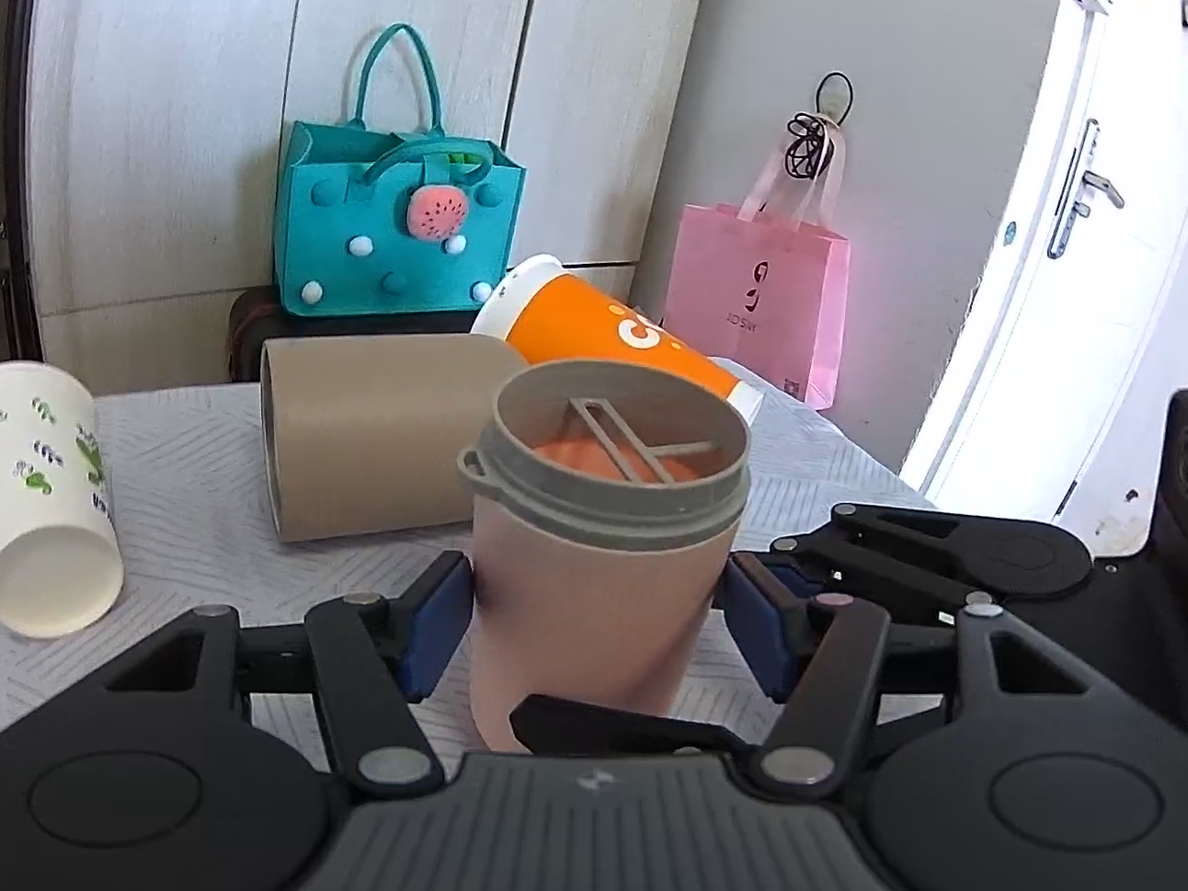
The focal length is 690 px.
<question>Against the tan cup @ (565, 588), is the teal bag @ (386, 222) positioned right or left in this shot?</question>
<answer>left</answer>
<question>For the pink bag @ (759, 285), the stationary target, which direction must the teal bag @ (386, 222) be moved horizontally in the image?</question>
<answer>right</answer>
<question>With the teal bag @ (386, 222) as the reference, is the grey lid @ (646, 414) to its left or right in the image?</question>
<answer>right</answer>
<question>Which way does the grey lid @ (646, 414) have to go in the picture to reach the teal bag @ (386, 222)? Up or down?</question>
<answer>up</answer>
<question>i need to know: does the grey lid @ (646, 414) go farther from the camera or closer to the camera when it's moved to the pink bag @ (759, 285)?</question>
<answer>farther</answer>
